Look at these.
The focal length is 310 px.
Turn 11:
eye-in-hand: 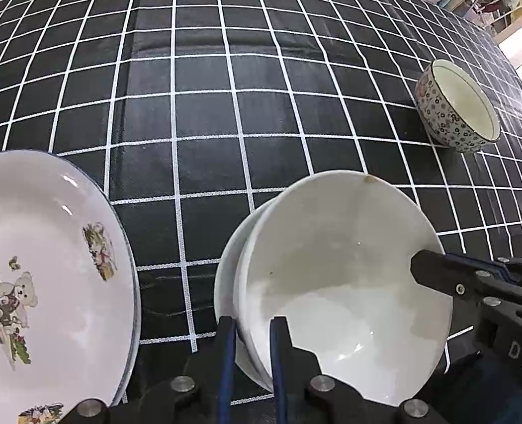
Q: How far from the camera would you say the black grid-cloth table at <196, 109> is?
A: 23.1 cm
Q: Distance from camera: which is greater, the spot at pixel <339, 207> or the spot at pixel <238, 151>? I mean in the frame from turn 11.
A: the spot at pixel <238, 151>
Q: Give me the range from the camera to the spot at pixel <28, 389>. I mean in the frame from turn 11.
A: 11.8 cm
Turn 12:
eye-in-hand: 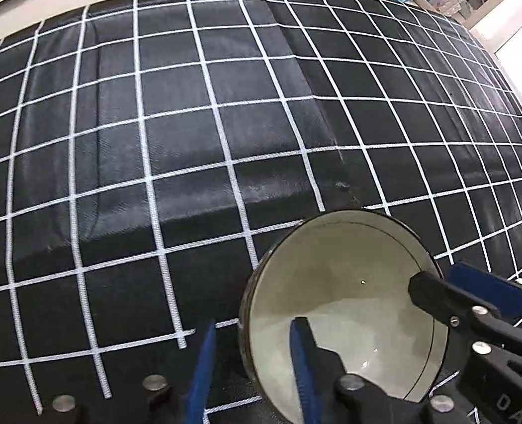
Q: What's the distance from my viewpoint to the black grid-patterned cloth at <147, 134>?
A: 18.7 cm
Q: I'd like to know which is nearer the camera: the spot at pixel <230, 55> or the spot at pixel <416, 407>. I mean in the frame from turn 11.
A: the spot at pixel <416, 407>
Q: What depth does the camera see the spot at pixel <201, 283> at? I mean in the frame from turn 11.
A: 18.8 cm
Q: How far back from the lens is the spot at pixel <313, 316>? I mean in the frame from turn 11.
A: 15.9 cm
